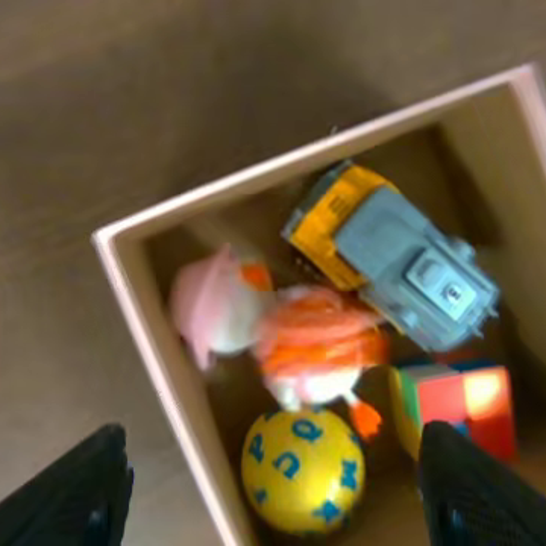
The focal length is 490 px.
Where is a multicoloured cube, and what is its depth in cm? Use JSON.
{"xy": [454, 393], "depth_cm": 25.1}
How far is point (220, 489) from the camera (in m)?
0.209
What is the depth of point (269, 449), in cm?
24.8
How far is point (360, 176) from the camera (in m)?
0.251
